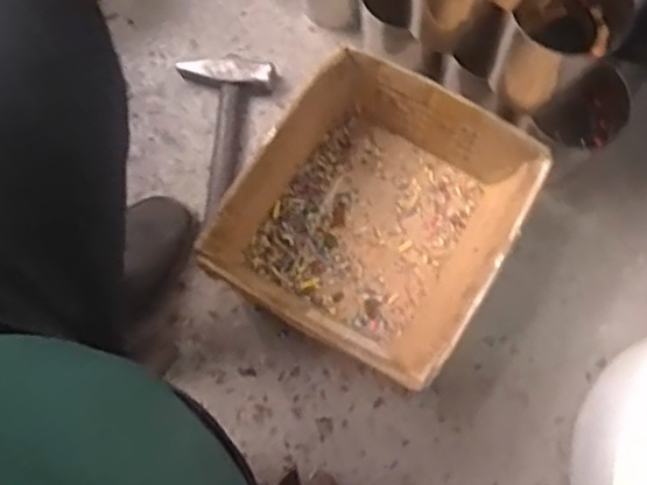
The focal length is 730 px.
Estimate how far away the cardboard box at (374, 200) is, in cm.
86.9
